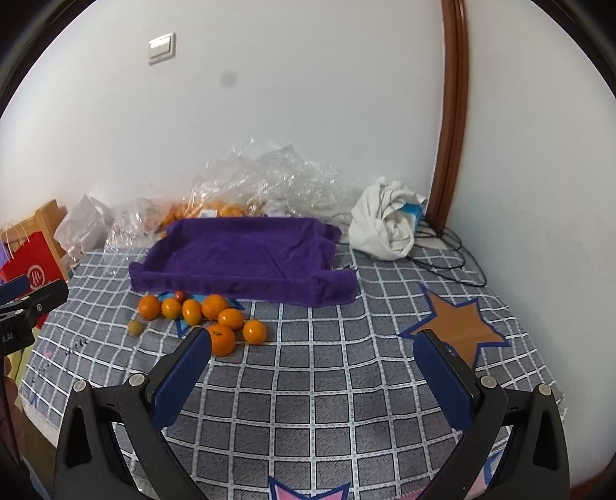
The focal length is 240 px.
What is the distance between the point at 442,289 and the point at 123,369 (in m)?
0.530

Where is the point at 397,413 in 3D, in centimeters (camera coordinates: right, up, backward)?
(9.4, -16.8, -21.1)

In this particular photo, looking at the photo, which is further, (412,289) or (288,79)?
(288,79)

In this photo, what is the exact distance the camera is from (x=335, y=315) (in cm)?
33.7

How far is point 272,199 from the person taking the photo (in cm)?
55.7

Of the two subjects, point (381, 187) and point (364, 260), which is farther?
point (381, 187)

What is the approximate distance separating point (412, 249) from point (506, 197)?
25.7 cm

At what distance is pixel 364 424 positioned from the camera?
20.5 cm

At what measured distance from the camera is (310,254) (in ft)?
1.427

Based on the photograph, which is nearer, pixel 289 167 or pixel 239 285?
pixel 239 285

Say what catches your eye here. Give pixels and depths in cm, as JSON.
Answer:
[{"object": "white cloth", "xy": [385, 227], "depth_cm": 42.0}]

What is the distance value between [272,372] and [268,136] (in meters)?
0.539

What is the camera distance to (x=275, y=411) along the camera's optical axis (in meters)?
0.218

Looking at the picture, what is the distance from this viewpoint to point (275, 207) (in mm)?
537

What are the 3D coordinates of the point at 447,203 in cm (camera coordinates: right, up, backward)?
(39.9, 17.3, -60.7)

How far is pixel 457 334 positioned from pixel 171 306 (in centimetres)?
43.1

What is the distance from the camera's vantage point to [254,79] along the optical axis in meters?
0.448

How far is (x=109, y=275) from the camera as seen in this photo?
0.380m
